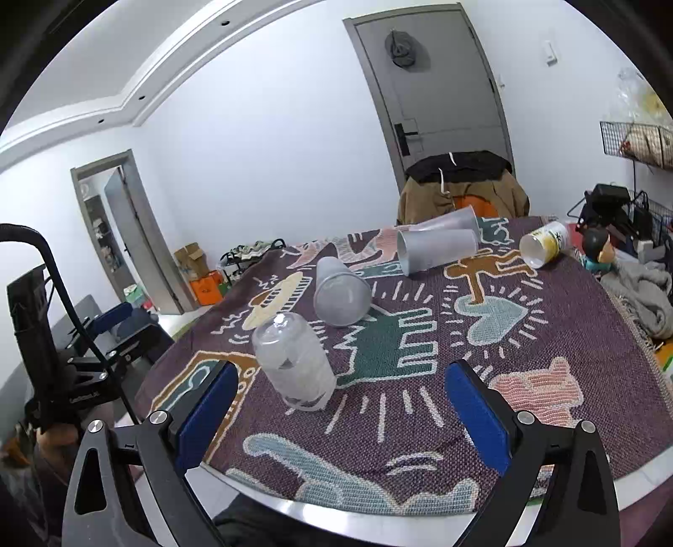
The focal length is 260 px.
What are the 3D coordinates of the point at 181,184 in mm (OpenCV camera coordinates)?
(-1592, -1052, 2084)

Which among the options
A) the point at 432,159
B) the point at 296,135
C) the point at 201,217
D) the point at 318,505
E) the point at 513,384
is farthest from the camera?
the point at 201,217

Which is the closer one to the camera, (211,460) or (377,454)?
(377,454)

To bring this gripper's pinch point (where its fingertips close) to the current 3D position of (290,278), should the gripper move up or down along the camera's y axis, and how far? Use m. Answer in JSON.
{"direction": "up", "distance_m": 0.063}

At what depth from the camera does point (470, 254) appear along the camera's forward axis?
45.2 centimetres

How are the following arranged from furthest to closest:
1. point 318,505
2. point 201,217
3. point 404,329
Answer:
point 201,217 → point 404,329 → point 318,505

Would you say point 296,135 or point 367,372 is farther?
point 296,135

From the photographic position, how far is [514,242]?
0.462 m

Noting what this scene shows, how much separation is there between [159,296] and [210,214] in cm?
146.4

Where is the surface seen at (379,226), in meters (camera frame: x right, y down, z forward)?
(0.290, -0.469, 1.893)

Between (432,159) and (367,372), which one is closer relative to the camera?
(367,372)

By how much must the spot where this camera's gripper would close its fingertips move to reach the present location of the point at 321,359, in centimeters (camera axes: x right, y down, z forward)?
(-2.2, 3.8, 14.1)

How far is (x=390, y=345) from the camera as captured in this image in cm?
33.2

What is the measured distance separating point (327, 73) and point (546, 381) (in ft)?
6.586

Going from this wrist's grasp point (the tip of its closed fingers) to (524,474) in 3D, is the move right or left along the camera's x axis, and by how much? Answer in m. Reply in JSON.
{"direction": "right", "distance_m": 0.045}

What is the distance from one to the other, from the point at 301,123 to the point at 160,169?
166.7 cm

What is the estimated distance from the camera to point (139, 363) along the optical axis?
46.01 inches

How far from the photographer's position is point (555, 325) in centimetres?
24.4

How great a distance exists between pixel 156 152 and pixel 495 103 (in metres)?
3.089

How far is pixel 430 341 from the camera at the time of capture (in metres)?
0.313

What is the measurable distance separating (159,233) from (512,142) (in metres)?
3.304

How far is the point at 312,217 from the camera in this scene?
6.525 feet

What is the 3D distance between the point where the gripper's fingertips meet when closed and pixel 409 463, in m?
0.143

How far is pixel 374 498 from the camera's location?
16.3 centimetres

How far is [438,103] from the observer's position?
4.283 feet

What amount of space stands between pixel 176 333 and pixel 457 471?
2.889m

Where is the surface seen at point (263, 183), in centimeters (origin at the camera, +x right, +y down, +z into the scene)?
(-62.8, -86.0, 192.6)
